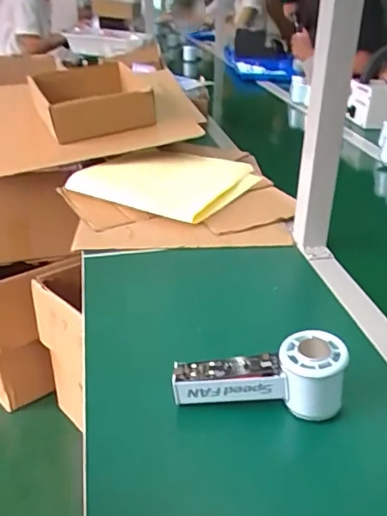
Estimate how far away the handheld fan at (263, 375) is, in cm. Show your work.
Edges: (174, 363), (343, 383)
Real size ≈ 15.3 cm
Size in pixels = √((343 − 174)² + (383 − 363)²) = 170 px
Focal length ≈ 490 px
Depth = focal length × real size ÷ size in pixels = 490 × 15.3 ÷ 170 = 44.1 cm
